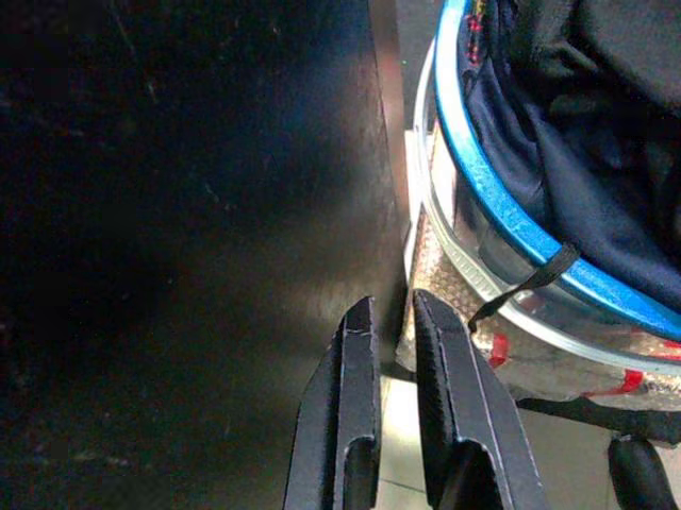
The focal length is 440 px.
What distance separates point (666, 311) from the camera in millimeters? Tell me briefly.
It's roughly 182mm from the lens.
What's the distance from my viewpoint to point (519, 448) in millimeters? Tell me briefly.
The depth is 66mm.
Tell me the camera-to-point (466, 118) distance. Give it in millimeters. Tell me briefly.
227mm, roughly.
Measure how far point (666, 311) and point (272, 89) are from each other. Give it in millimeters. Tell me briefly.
Just about 182mm.
